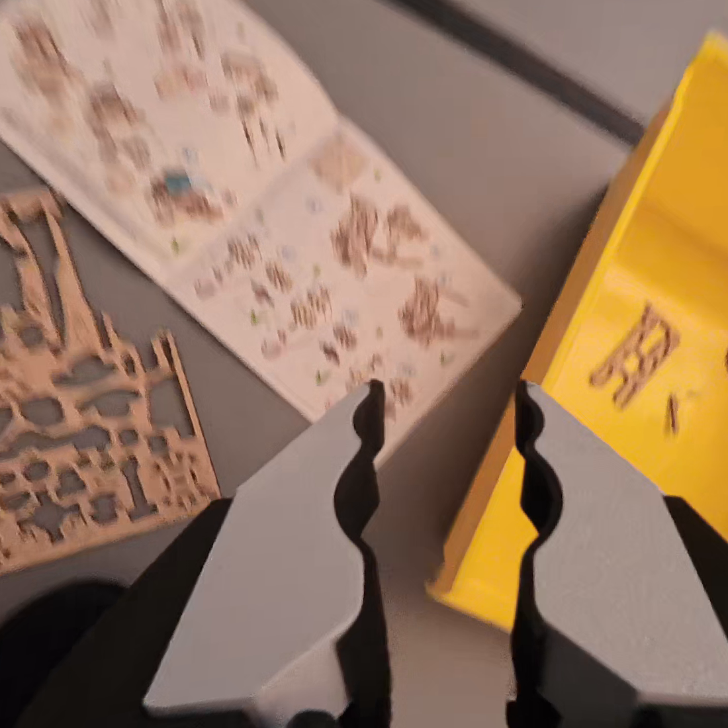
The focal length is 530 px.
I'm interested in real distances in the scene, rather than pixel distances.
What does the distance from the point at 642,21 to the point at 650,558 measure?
414 mm

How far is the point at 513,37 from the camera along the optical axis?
0.36m

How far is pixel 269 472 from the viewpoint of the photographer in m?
0.10

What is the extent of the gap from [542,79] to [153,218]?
251 mm

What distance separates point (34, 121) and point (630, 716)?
14.97 inches

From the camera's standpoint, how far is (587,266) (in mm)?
259

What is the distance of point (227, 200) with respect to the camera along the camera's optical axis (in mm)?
329

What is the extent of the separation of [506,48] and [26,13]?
265mm

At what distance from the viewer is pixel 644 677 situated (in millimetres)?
55

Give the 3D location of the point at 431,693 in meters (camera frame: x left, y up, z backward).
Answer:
(-0.041, -0.197, -0.292)

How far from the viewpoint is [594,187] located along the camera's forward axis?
34.4 centimetres

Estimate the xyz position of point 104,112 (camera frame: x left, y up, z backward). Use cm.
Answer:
(13.1, 12.9, -33.4)

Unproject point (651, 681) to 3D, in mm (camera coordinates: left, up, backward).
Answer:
(-35, -38, -55)

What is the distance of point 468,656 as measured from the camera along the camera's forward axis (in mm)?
296

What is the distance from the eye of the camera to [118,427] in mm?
314

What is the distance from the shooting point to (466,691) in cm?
29.2
